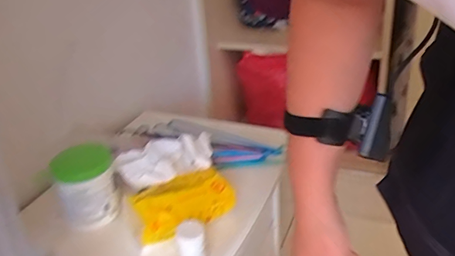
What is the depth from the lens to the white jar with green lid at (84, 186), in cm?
68.2
